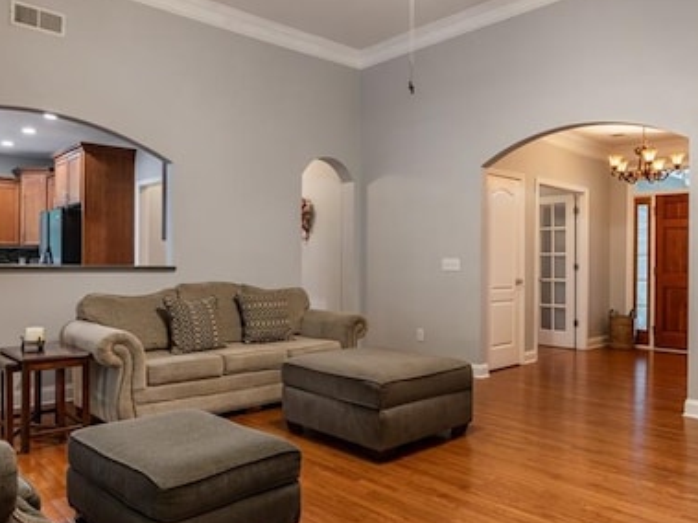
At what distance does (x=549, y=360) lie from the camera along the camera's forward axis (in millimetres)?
7173

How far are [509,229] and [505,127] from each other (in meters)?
1.50

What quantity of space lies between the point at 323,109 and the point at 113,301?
3.28 metres

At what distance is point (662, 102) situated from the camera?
4.50m

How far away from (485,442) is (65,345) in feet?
10.2

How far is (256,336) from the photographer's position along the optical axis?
4979 mm

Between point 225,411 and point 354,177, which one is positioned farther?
point 354,177

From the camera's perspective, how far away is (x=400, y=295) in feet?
21.3

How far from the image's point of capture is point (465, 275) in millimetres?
5901

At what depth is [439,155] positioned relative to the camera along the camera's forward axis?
6.11 metres

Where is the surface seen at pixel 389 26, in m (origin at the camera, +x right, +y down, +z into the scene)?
(0.43, -2.48, 6.00)

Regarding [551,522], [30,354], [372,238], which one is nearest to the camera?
[551,522]

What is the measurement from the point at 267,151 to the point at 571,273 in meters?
4.77

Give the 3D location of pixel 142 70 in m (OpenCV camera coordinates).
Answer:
(-1.85, -1.71, 5.09)

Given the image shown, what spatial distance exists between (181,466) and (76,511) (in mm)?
764

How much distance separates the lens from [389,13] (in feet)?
18.6

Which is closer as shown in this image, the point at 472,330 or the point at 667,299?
the point at 472,330

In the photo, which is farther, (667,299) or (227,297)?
(667,299)

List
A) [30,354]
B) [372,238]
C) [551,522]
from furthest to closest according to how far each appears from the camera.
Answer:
[372,238], [30,354], [551,522]

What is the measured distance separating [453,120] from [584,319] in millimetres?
3804

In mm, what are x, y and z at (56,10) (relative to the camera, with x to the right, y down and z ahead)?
(-2365, -2030, 4589)

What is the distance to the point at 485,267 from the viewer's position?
19.1 ft

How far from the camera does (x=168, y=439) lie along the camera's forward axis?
235 centimetres
